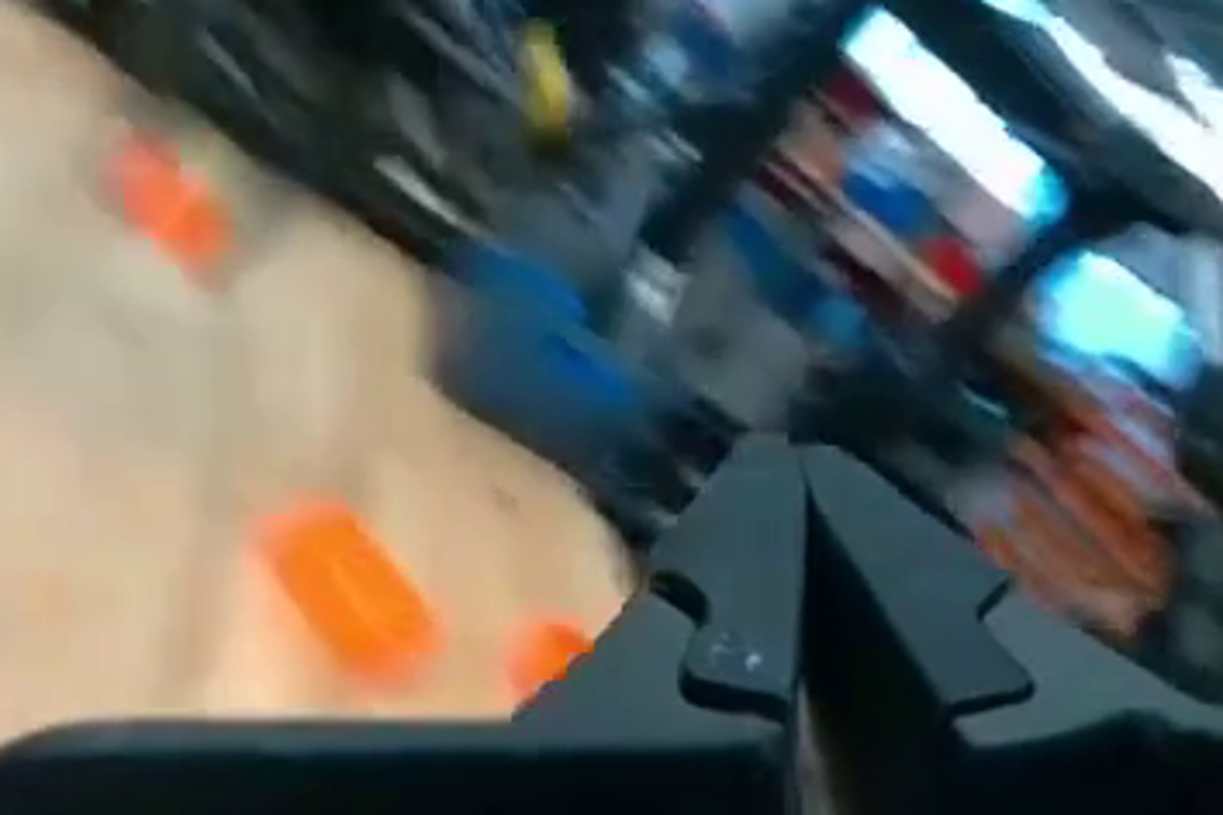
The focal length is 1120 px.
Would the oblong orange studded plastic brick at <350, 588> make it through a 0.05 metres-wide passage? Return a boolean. True
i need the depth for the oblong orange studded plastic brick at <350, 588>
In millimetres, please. 403
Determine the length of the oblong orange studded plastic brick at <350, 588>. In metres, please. 0.075
